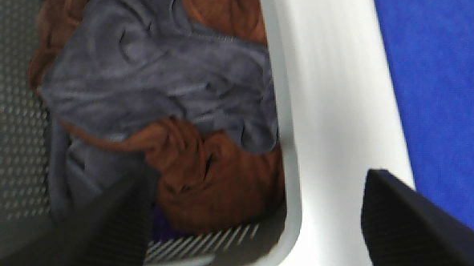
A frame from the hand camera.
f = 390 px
> What is the separation between the fingertips and the towel at (x=442, y=42)?
about 39.9 centimetres
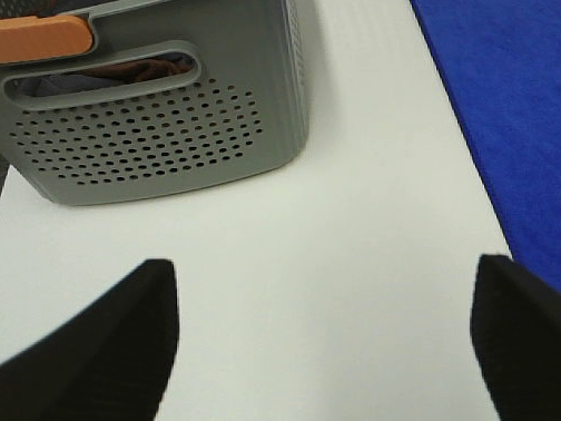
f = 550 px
> What is the separation between the fingertips and the grey basket at (x=159, y=121)?
about 28.7 centimetres
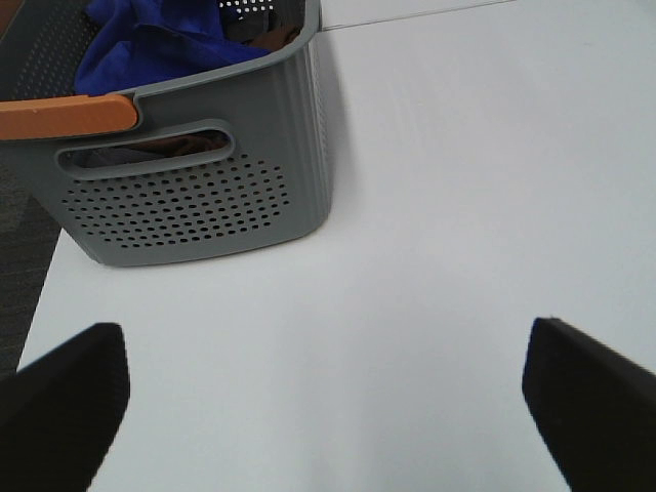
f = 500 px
> What is the separation between the fingertips and the grey perforated basket at (x=206, y=205)?
about 29.5 centimetres
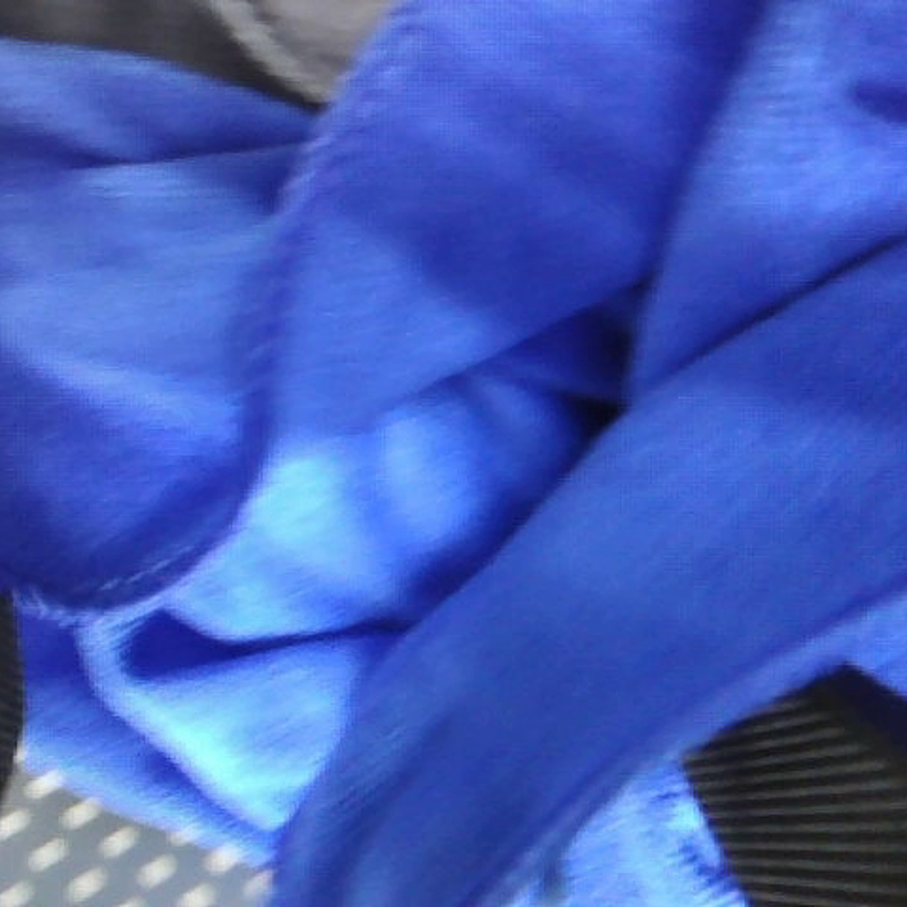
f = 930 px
> What is the separation between the fingertips and the basket at (x=84, y=860)?
about 11.2 centimetres
